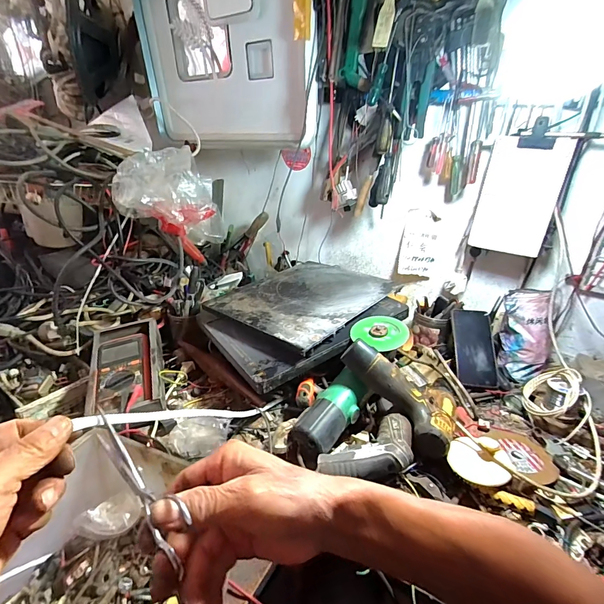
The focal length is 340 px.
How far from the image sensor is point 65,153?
30.59 inches

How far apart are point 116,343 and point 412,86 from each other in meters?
0.73

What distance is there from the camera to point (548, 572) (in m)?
0.26

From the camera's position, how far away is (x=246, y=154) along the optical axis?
884mm

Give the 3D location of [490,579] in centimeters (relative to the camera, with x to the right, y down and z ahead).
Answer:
(14.5, 21.3, 26.4)

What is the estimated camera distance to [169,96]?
2.975 ft

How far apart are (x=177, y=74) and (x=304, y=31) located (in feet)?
1.30

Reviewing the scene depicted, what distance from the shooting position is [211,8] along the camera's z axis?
758 millimetres

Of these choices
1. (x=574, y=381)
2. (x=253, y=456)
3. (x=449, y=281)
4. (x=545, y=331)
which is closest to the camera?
(x=253, y=456)

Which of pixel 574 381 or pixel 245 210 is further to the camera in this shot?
pixel 245 210

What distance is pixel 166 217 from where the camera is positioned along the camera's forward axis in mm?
693

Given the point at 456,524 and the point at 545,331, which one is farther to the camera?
the point at 545,331

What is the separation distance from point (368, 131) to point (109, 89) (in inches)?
32.32

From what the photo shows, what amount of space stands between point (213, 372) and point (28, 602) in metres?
0.36

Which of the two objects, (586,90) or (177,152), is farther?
(177,152)

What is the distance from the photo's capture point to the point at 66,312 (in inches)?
27.59

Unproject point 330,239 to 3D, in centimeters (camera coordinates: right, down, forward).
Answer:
(7.5, -16.5, 91.1)

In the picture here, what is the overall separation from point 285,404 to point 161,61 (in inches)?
35.37

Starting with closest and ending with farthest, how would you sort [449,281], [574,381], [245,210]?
[574,381] → [449,281] → [245,210]

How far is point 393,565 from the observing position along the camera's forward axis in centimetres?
27.2

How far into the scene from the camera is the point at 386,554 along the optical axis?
267 millimetres

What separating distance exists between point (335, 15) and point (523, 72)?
419 mm

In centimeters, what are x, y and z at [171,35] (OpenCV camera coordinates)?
(-31.8, -64.9, 83.8)
